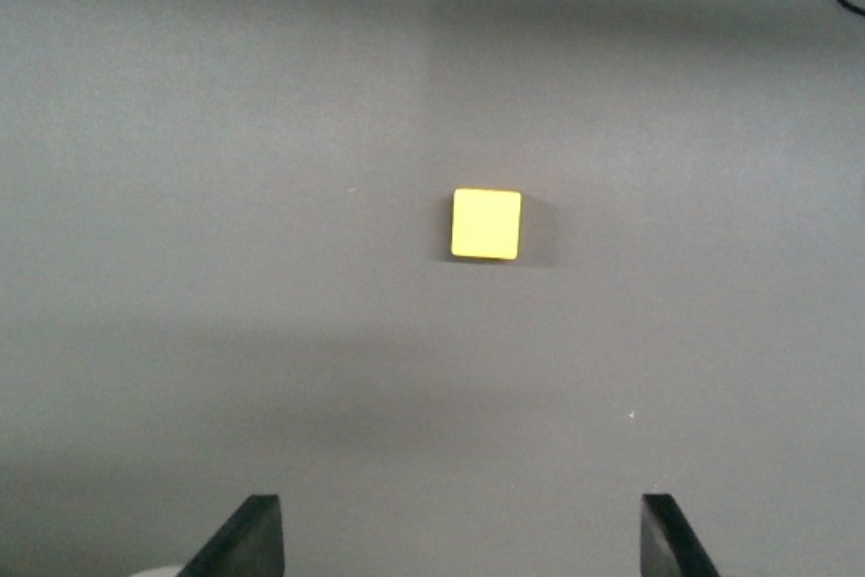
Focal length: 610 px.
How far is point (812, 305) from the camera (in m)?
0.521
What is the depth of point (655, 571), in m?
0.136
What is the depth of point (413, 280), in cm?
52.7
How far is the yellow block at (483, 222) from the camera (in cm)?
46.4
